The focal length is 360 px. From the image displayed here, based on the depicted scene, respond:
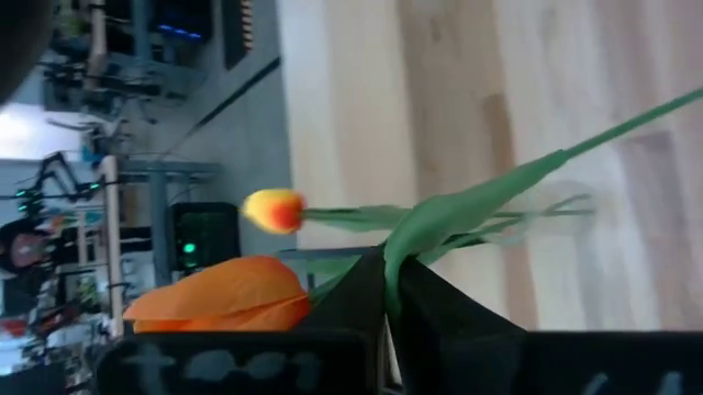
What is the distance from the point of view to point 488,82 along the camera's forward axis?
0.414 m

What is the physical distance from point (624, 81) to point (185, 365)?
405mm

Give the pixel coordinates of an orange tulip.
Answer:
(220,307)

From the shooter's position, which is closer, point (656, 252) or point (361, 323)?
point (361, 323)

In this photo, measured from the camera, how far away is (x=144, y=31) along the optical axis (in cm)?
295.1

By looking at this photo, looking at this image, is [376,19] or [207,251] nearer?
[376,19]

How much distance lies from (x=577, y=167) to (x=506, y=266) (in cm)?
12.9

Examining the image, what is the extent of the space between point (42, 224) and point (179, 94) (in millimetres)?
1621

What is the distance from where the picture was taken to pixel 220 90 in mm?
3035

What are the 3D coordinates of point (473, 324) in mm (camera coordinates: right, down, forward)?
(20, 21, 60)

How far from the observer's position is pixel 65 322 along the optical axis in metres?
2.575

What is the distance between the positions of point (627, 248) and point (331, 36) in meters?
0.362

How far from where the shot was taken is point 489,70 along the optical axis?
412 mm

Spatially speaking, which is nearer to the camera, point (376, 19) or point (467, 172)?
point (376, 19)

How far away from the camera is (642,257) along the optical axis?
31.2 cm

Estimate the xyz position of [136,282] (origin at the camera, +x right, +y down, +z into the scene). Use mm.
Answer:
(-1637, 617, 2661)

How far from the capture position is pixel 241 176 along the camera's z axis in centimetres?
279.1

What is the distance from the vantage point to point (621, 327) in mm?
324
